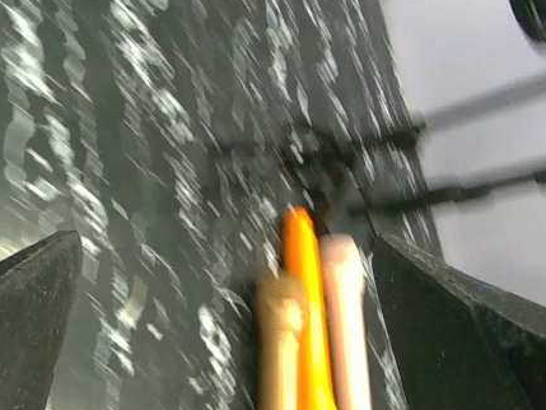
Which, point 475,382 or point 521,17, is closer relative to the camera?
point 475,382

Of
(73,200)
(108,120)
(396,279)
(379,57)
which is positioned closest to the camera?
(396,279)

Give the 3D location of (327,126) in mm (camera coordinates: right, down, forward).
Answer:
(71, -103, 656)

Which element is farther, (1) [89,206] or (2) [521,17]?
(1) [89,206]

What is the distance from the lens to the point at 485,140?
2.797 ft

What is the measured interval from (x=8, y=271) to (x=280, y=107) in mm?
495

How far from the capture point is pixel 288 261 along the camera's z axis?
50.2cm

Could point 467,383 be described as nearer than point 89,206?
Yes

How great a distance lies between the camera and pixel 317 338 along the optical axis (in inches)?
18.69

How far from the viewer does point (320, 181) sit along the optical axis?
0.534 m

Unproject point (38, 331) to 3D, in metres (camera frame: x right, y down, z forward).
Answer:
(-0.055, 0.030, 0.114)

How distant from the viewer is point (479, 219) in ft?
2.812

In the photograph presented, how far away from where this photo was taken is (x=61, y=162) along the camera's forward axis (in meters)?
0.338

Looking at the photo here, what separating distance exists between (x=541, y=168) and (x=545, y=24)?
0.331m

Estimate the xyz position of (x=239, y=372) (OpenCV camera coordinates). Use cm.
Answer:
(-2.9, 14.3, 43.2)

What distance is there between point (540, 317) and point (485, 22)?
2.917ft

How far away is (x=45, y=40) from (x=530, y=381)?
0.370 metres

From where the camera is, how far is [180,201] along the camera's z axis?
0.421 metres

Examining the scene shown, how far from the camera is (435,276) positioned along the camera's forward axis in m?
0.110

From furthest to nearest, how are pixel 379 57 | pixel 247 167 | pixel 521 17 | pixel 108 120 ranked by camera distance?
pixel 379 57 > pixel 247 167 > pixel 108 120 > pixel 521 17

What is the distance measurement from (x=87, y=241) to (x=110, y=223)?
0.079ft

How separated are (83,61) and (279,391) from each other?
1.018 feet

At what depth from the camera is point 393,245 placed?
0.137 m
